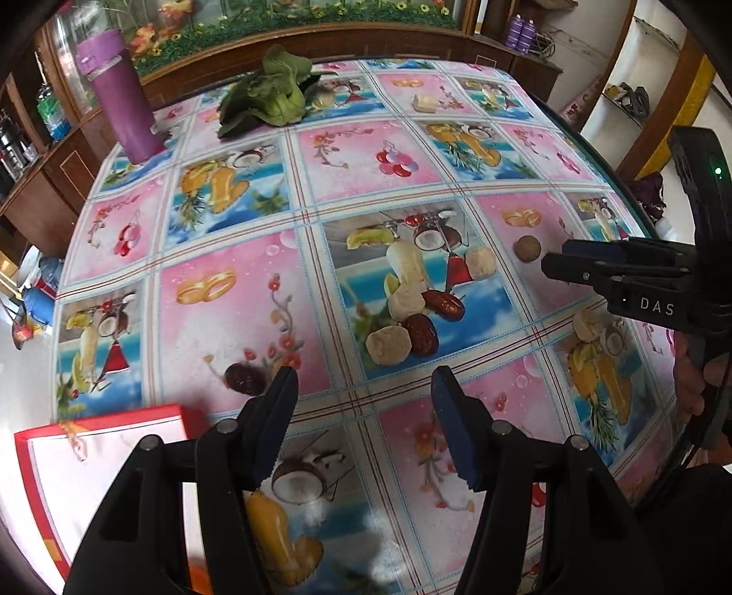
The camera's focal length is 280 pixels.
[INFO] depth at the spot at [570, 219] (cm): 24.6
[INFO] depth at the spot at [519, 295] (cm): 20.1
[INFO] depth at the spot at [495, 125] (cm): 31.8
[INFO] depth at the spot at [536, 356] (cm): 18.0
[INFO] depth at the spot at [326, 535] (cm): 12.5
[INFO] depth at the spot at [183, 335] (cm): 17.6
